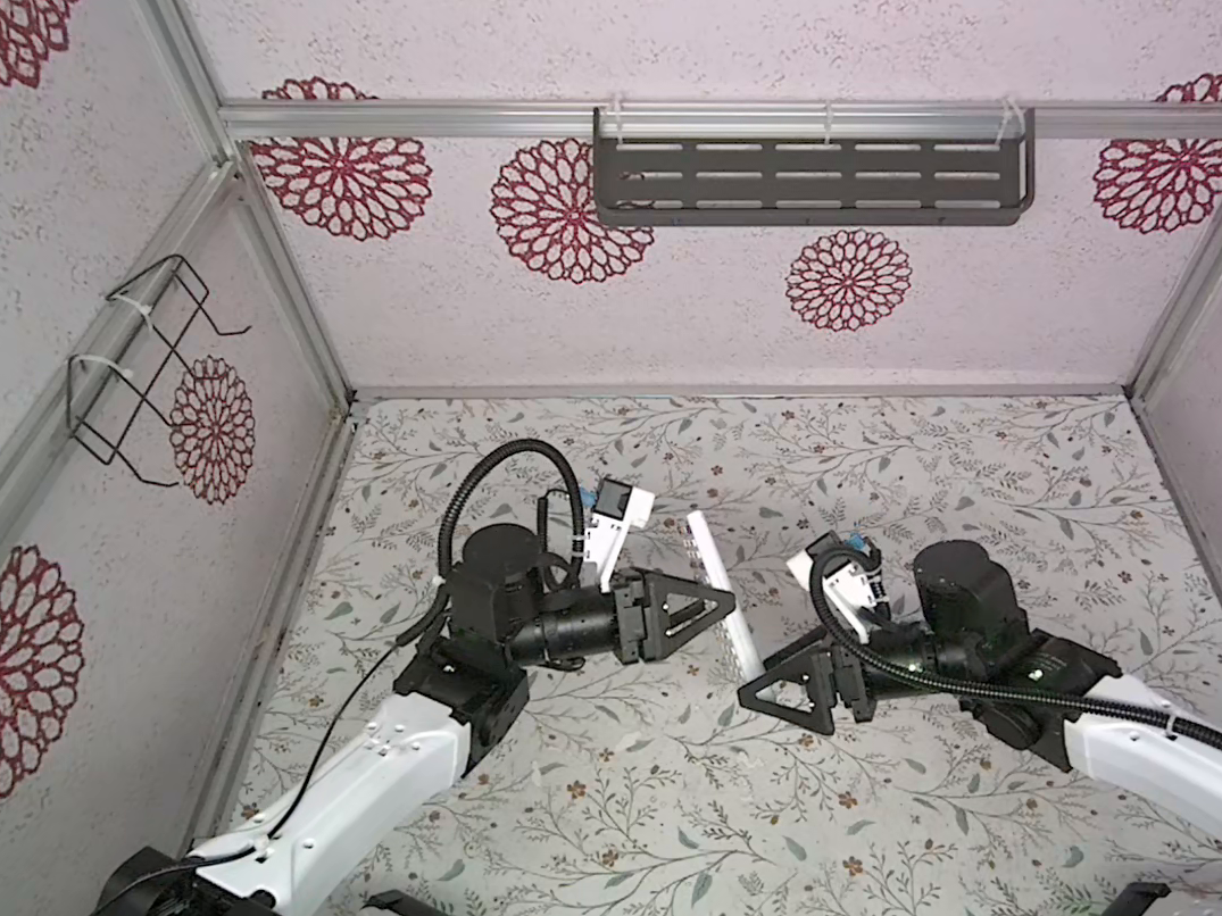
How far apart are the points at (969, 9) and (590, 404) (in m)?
0.68
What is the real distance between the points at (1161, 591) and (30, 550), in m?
1.16
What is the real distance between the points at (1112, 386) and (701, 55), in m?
0.79
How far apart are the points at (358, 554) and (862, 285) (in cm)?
74.9
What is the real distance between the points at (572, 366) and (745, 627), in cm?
65.5
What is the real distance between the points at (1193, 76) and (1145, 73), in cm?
5.8
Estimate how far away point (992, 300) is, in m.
1.17
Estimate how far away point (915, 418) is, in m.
1.21
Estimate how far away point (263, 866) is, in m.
0.45
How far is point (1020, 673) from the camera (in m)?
0.61
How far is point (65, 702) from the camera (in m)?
0.75
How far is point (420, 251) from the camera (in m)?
1.09
